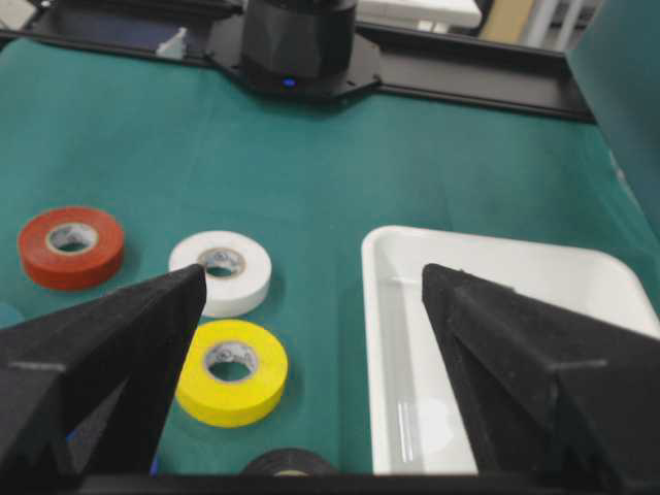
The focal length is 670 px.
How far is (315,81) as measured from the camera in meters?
0.715

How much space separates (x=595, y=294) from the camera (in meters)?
0.545

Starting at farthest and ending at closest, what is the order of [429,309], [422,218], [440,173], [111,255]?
[440,173] → [422,218] → [111,255] → [429,309]

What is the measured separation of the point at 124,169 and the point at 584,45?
1.898ft

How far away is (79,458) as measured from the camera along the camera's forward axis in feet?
0.385

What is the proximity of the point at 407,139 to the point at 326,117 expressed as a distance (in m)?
0.090

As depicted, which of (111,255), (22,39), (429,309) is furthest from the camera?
(22,39)

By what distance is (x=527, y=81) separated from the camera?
0.846m

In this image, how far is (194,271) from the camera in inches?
5.76

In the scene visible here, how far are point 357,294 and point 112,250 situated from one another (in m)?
0.185

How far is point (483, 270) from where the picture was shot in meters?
0.537

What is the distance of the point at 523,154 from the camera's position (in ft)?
2.369

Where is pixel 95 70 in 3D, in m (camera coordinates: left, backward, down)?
(0.243, -0.705, -0.196)

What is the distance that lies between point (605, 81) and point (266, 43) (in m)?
0.384

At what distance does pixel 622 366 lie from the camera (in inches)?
3.42

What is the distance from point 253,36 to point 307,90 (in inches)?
3.24

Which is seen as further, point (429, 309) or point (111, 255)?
point (111, 255)

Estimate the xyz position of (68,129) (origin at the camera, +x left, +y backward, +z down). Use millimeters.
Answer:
(237, -617, -117)

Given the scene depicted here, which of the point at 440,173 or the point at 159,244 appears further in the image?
the point at 440,173

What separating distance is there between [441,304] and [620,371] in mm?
57

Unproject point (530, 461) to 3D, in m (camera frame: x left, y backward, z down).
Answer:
(-0.035, -0.115, 0.035)

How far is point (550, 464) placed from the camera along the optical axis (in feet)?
0.362

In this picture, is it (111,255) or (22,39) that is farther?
(22,39)
